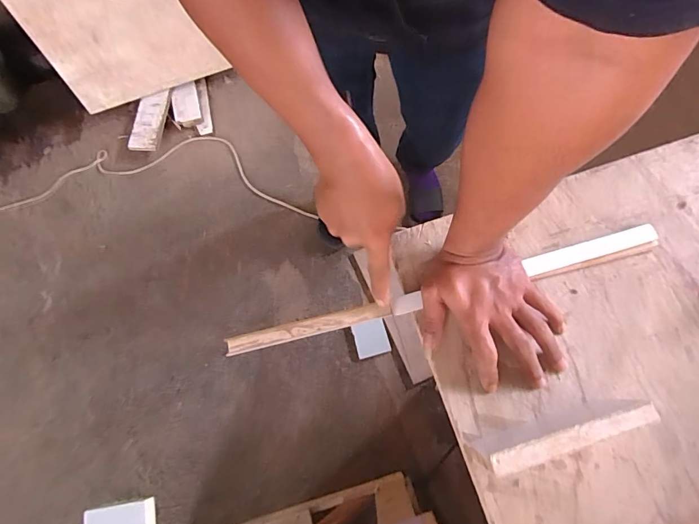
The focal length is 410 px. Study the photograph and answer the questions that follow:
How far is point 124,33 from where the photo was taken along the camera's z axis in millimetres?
1184

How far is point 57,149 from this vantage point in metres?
1.343

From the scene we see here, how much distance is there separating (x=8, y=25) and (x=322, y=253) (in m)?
1.227

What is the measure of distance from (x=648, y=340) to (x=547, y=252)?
0.447ft

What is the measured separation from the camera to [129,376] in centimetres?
114.9

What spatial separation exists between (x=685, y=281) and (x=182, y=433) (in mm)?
1132

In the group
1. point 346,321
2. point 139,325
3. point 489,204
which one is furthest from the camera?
point 139,325

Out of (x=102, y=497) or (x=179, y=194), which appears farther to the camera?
(x=179, y=194)

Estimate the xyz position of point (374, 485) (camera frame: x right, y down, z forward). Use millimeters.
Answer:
(61, 543, 982)

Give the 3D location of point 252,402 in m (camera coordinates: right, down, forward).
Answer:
(-0.268, 0.385, 1.115)

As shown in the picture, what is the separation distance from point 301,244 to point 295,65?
0.915m

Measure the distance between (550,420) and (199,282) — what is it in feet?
3.490

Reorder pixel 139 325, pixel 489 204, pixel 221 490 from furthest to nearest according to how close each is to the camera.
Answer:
1. pixel 139 325
2. pixel 221 490
3. pixel 489 204

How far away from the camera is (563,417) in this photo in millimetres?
414

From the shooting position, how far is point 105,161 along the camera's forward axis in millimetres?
1349

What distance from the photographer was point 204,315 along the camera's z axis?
120.7 cm

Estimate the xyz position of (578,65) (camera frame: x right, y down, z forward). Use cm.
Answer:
(11.9, -10.2, 21.0)

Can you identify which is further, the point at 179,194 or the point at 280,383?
the point at 179,194

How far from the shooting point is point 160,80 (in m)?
1.338

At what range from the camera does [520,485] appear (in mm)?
401

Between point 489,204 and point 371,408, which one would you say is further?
point 371,408

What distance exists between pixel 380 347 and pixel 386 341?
0.078 ft

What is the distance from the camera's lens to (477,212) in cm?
35.2
